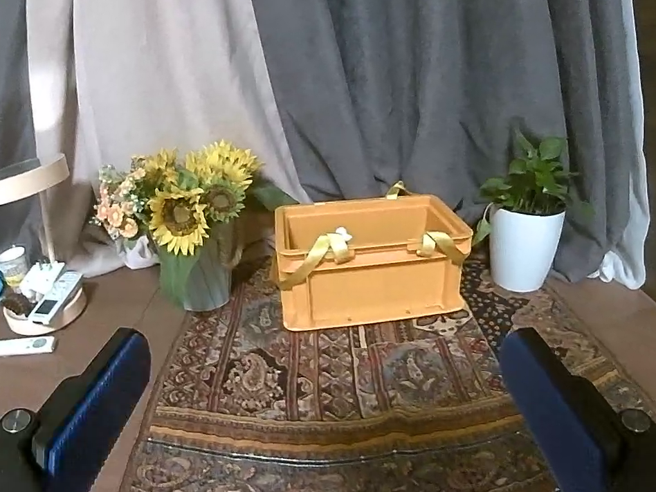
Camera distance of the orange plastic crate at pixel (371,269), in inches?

The camera is 24 in from the orange plastic crate at pixel (371,269).

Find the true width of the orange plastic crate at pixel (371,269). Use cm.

30 cm

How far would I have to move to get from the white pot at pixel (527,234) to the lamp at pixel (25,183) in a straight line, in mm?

approx 822 mm

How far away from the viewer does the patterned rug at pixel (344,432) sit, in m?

I'd estimate 0.45 m.

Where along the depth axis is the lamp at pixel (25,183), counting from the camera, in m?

Roughly 0.55 m.

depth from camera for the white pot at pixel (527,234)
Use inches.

About 26 in.

